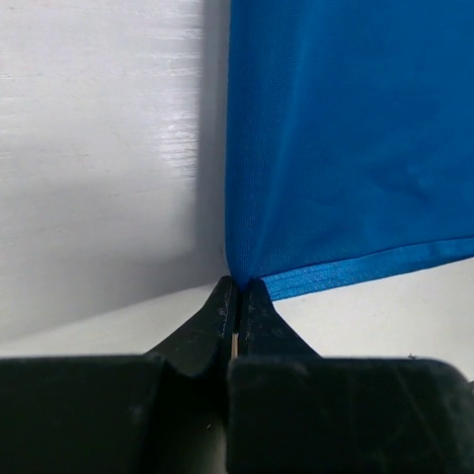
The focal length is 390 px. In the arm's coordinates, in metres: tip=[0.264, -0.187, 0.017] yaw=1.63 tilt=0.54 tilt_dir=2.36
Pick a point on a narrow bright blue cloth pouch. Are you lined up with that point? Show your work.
Narrow bright blue cloth pouch: at (399, 128)
Where the gripper would land: (236, 273)
Error right in the image: about 0.071 m
Error up in the image: about 0.051 m
Image right, in the arm's axes = (cos(yaw), sin(yaw)) = (cos(1.63), sin(1.63)) = (-0.059, 0.998)
Image up, in the arm's axes = (-sin(yaw), cos(yaw)) = (-0.998, -0.059)
Move = error right * image right + error up * image up = 0.071 * (-0.059, 0.998) + 0.051 * (-0.998, -0.059) = (-0.055, 0.068) m
Target = tip + move = (0.264, -0.187) + (-0.055, 0.068) = (0.209, -0.119) m
Length of the move = sqrt((-0.055)^2 + 0.068^2) = 0.087 m
Lined up (within 0.02 m)? 0.087 >= 0.02, so no
